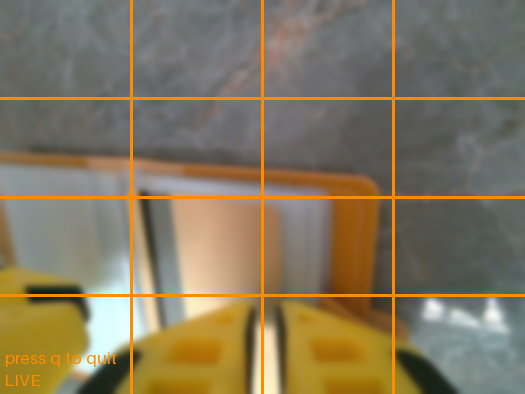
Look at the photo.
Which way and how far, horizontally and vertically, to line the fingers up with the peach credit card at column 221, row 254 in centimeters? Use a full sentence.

For the TCP to aim directly at the peach credit card at column 221, row 254, the required in-plane correction is 1.4 cm left and 1.4 cm up.

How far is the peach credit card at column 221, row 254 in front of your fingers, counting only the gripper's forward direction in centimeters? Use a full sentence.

The forward distance from the fingertips along the gripper's axis to the peach credit card at column 221, row 254 is 1.0 cm.

